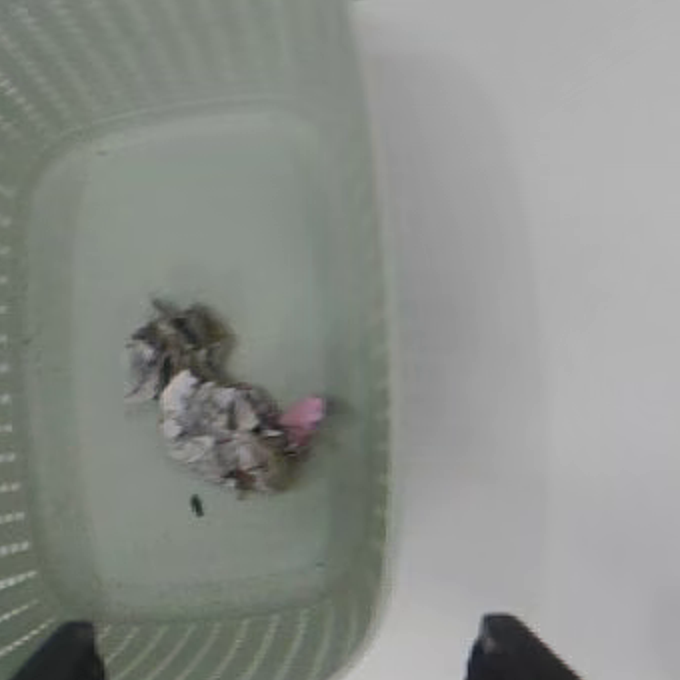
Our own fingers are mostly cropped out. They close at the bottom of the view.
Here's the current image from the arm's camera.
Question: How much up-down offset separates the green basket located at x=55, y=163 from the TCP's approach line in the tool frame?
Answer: 0.017 m up

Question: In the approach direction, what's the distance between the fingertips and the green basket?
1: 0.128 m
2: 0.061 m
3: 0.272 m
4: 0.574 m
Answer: 3

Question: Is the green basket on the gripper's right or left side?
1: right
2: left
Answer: 2

